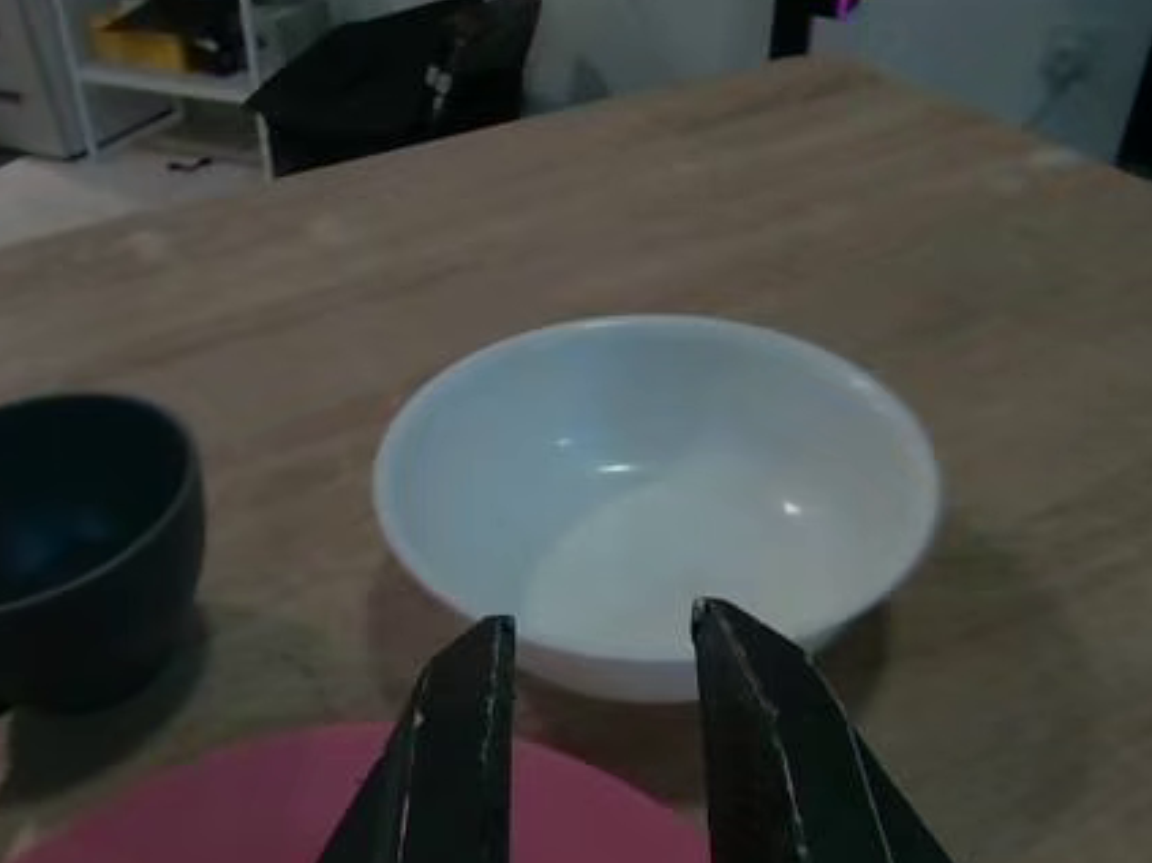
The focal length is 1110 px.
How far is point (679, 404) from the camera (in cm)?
37.1
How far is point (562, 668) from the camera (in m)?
0.283
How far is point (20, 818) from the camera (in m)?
0.290
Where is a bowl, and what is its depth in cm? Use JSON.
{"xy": [592, 475], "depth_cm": 36.4}
